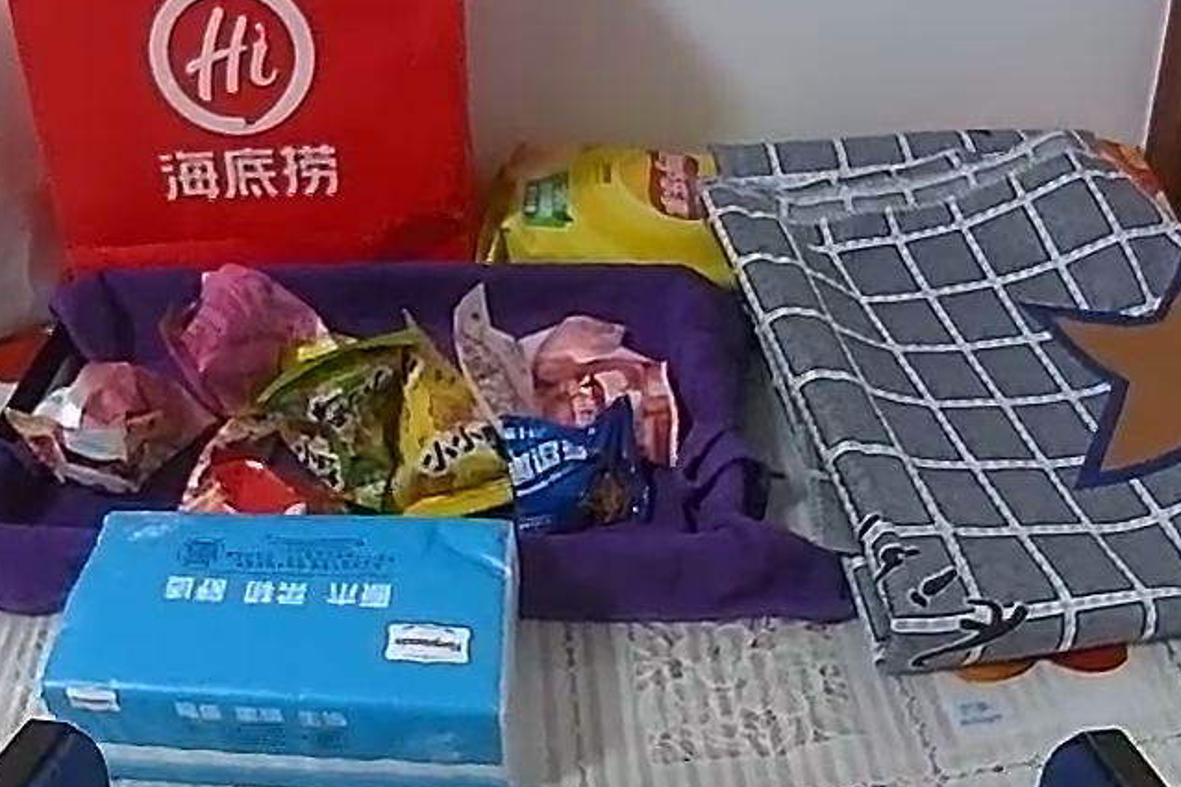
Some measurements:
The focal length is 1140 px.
For a narrow frame that holds only half the photo, right or left, which half should go in so the blue tissue pack is excluded?
Answer: right
Assuming x increases rightward, does the grey checked cloth at [896, 267] have a larger x-coordinate than the image's centre pixel?
Answer: yes
Measuring x from the photo's centre, increasing to the left, is the blue tissue pack's horizontal error negative or positive?
Answer: positive
